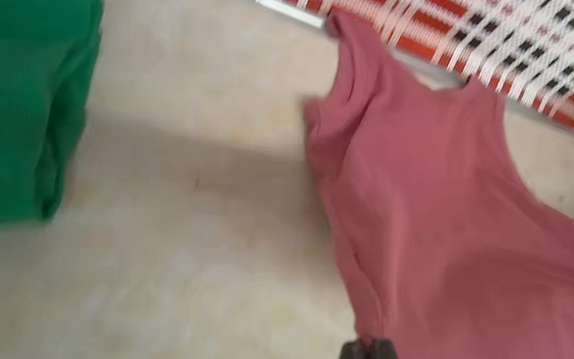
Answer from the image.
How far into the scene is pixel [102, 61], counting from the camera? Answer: 32.9 cm
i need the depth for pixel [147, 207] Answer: 29.0 cm
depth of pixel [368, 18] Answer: 50.1 cm
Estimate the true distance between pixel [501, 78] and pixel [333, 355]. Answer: 52.8 cm
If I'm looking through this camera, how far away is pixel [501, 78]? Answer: 57.2 cm
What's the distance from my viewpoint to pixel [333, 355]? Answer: 28.5 cm
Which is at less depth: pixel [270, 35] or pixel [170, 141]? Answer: Pixel [170, 141]
